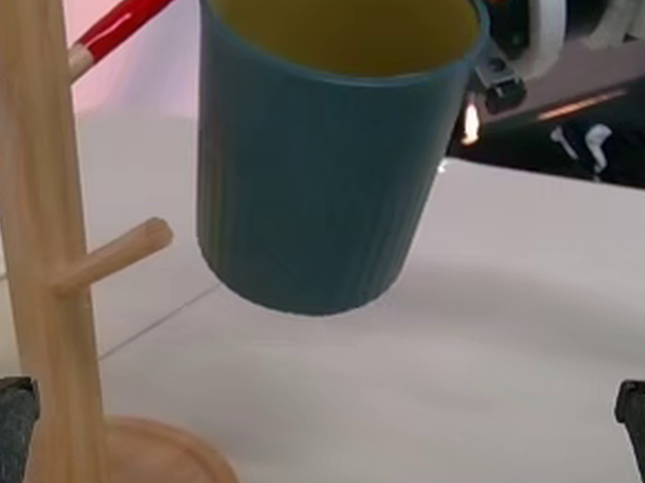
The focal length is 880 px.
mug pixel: column 324, row 111
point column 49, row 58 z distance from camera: 0.246 m.
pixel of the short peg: column 109, row 255
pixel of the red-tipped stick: column 131, row 9
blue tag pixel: Not found.
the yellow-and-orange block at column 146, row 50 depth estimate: Not visible.
